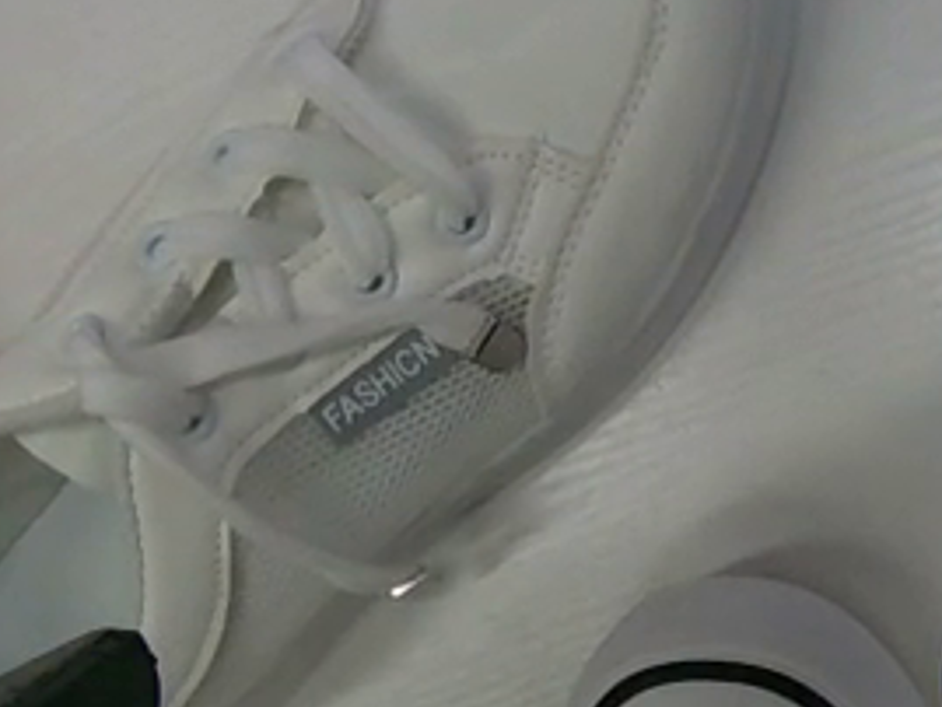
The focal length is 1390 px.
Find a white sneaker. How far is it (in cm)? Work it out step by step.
Position in the image: (460, 197)
Opposite edges: (140, 187), (495, 489)
Apparent size = √((495 − 140)² + (489 − 187)²) = 466 px
Actual size ≈ 8.7 cm
Depth = focal length × actual size / apparent size = 1390 × 8.7 / 466 = 26.0 cm
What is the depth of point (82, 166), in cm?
31.3
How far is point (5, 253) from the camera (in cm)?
32.0
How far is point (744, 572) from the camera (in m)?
0.283
